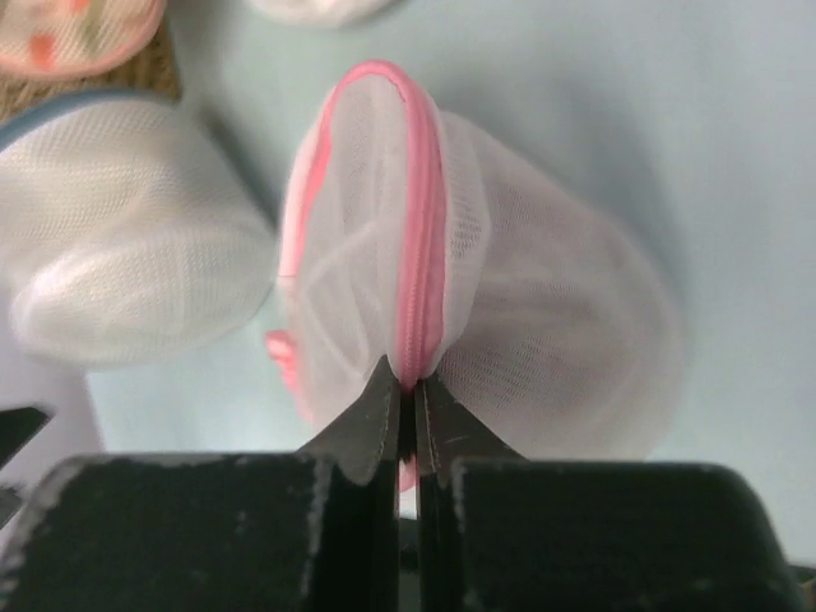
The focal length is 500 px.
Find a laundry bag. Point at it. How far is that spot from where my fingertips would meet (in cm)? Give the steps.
Where the fingertips would meet: at (409, 366), depth: about 14.9 cm
Laundry bag: at (140, 249), depth: about 26.6 cm
Ahead = object depth - fingertip depth = 26.6 - 14.9 = 11.7 cm
Right of the fingertips: about -14.6 cm
Down from the fingertips: about -4.9 cm
Total distance = sqrt(ahead^2 + right^2 + down^2) = sqrt(11.7^2 + (-14.6)^2 + (-4.9)^2) = 19.3 cm
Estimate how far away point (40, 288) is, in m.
0.260
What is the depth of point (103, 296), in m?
0.273
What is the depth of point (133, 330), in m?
0.300
